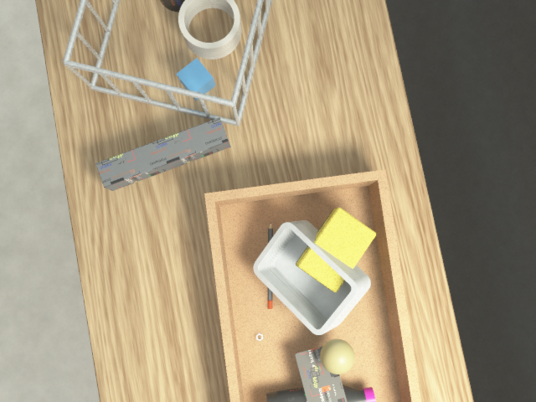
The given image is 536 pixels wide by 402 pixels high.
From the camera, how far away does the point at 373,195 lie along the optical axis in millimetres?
831

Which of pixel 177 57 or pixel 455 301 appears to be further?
pixel 455 301

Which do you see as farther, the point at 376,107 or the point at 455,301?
the point at 455,301

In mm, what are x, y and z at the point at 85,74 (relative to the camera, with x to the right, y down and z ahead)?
(-289, -201, 880)

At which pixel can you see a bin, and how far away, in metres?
(303, 286), 0.819 metres

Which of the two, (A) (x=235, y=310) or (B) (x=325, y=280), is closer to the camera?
(B) (x=325, y=280)

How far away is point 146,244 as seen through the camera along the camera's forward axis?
856 millimetres

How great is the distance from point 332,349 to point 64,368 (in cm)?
112.7

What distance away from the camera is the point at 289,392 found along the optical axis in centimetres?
79.8

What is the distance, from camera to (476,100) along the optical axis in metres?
0.93

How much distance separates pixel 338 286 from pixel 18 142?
4.192 feet

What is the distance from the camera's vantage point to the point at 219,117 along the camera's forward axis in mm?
826

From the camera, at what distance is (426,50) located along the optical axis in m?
1.12

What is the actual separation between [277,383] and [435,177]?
0.61 metres

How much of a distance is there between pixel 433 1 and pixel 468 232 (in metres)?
0.44

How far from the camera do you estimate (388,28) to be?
0.89 m

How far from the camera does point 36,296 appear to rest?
64.08 inches

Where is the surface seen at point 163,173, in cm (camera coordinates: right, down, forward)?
(-16.3, -4.2, 86.5)
